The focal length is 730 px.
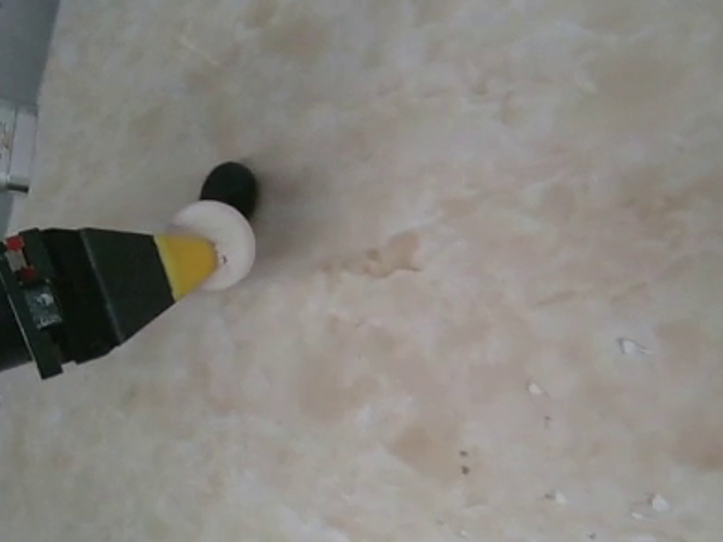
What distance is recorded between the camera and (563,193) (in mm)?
377

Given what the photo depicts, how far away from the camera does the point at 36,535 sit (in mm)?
599

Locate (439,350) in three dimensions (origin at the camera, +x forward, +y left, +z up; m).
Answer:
(0.397, -0.043, -0.044)

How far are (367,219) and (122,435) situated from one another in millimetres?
260

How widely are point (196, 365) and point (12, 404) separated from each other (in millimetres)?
257

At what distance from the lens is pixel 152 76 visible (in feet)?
2.276

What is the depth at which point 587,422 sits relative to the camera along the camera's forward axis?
328 mm

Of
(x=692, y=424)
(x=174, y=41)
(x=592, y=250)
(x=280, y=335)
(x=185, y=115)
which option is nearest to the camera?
(x=692, y=424)

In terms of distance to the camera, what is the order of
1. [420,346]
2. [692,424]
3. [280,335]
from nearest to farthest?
[692,424] → [420,346] → [280,335]

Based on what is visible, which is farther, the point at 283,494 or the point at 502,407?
the point at 283,494

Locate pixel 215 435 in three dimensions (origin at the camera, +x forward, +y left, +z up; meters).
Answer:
(0.494, 0.097, -0.111)

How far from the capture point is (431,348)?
40.0 centimetres

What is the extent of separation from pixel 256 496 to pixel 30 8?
2.347ft

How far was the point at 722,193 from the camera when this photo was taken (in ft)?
1.054

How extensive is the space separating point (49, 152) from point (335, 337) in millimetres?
469

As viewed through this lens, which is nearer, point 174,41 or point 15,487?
point 15,487

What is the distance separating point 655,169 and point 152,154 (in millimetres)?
443

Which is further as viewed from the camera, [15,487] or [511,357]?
[15,487]

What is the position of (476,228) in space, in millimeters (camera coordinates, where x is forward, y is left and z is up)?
(406, -65, 23)

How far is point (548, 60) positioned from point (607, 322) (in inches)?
6.29

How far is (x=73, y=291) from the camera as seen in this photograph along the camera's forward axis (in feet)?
1.177

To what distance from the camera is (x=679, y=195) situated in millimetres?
334

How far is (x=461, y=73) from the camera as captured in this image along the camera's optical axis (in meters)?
0.450
